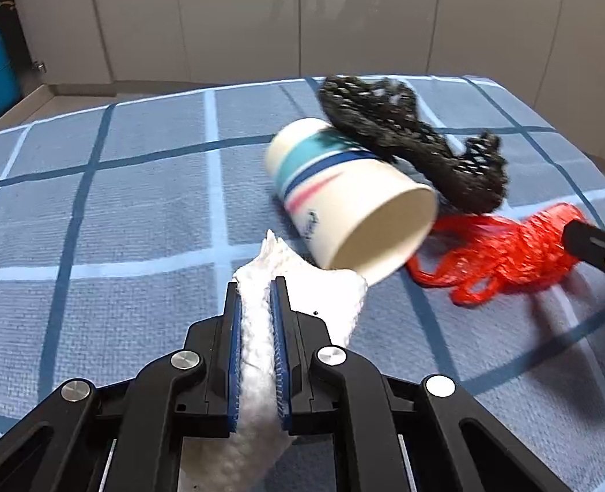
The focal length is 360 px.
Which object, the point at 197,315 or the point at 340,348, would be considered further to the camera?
the point at 197,315

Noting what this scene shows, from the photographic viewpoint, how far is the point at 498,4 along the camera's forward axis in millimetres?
767

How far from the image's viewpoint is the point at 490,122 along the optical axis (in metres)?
0.32

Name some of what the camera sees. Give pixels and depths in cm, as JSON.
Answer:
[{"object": "checked desk", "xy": [25, 238], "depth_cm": 20.2}, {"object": "white paper towel", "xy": [248, 377], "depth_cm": 9.7}, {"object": "black knitted cloth", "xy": [417, 140], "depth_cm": 16.4}]

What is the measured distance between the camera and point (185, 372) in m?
0.07

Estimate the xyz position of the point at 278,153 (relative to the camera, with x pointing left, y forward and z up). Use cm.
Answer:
(1.4, 19.8, 5.3)

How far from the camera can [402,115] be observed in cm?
16.3

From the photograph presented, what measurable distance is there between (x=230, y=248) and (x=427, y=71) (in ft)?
3.54

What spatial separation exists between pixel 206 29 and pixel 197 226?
111.1cm

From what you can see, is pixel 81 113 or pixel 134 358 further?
pixel 81 113

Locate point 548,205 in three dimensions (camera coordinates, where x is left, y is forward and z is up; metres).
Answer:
(-0.210, 0.248, 0.026)

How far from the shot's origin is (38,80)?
4.212 feet

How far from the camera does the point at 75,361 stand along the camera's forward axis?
0.512ft

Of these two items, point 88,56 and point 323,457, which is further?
point 88,56

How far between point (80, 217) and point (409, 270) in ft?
0.73

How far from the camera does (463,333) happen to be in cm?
18.2

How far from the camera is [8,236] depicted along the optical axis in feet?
0.66

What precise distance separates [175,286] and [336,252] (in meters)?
0.09
